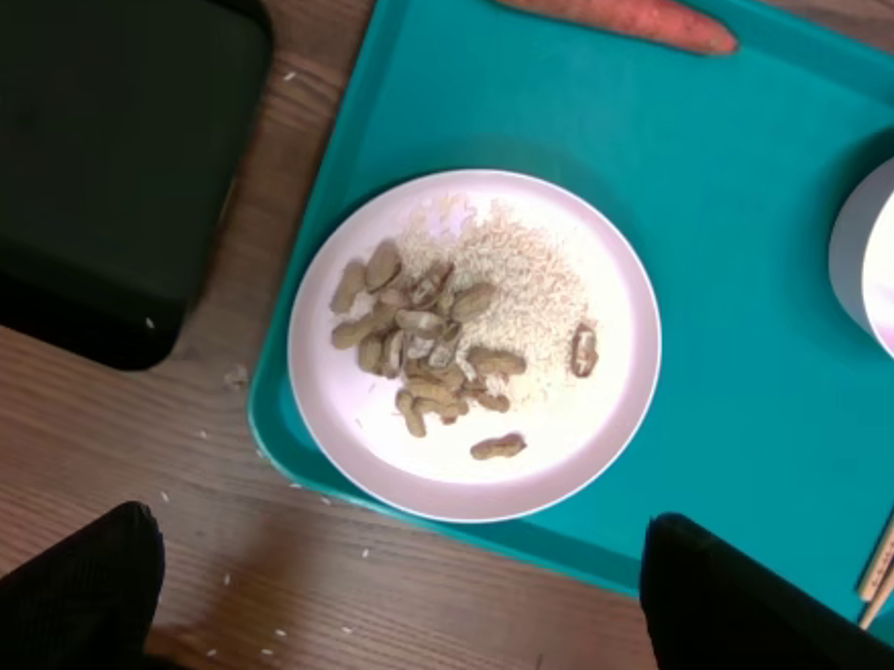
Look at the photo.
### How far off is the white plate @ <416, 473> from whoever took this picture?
Roughly 36.4 cm.

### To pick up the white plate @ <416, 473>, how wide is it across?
Roughly 18.7 cm.

